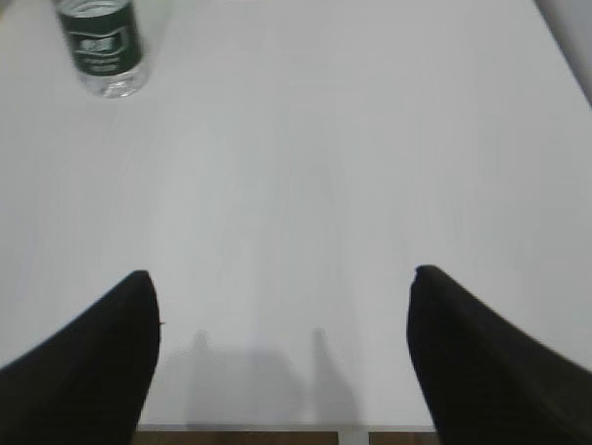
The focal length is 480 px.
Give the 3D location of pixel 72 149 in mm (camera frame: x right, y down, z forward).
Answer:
(-178, -58, 383)

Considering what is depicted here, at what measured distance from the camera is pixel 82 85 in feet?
1.393

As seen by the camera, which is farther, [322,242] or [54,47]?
[54,47]

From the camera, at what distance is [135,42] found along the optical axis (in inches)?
15.57

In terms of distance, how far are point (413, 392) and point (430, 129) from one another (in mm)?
221

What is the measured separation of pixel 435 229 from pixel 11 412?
321 mm

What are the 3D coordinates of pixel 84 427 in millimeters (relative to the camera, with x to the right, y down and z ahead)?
(-35, 34, 81)

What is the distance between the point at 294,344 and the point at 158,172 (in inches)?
6.80

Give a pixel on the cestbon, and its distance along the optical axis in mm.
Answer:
(100,40), 369 mm

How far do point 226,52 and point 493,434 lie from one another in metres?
0.441

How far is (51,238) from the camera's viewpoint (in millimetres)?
336

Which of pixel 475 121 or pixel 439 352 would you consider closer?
pixel 439 352

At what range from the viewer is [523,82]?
0.445 m

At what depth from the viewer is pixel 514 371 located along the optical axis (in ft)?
0.249

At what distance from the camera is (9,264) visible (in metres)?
0.324

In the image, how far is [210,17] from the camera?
0.494 metres

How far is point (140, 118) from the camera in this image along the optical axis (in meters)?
0.406

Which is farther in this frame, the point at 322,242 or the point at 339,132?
the point at 339,132
